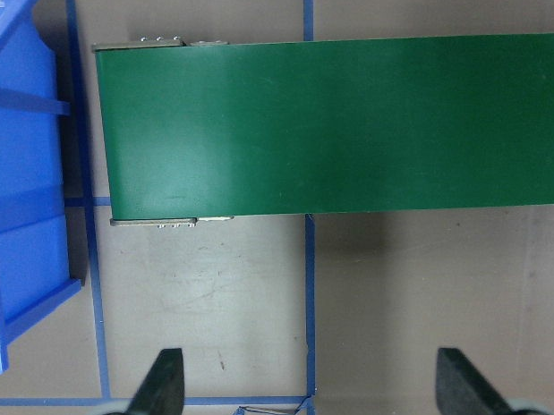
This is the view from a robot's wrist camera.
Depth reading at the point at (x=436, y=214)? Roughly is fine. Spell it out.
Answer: forty-four centimetres
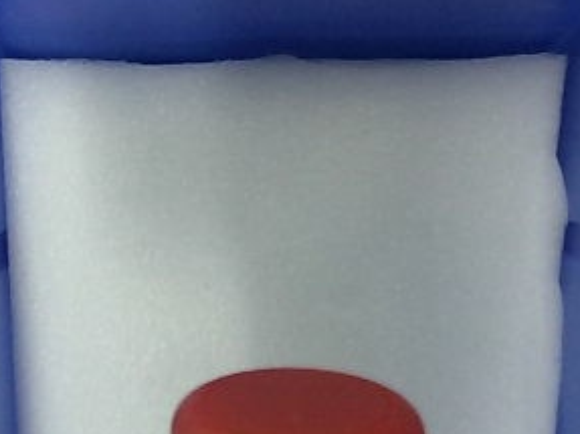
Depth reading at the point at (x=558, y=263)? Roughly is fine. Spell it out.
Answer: twenty-nine centimetres
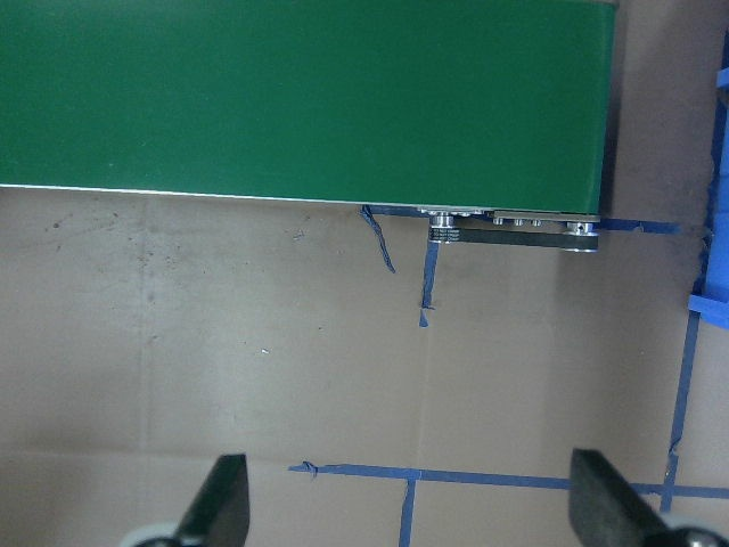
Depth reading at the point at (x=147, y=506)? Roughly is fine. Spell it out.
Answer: forty-nine centimetres
